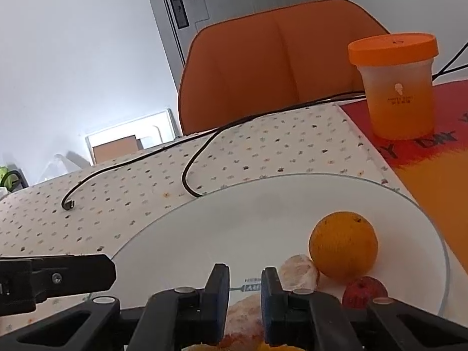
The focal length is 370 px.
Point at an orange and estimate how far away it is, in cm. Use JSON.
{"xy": [342, 243], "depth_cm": 20.0}
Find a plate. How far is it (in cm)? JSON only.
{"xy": [251, 225], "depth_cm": 27.8}
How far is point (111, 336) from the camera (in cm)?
8.0
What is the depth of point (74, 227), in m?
0.399
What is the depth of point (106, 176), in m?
0.522
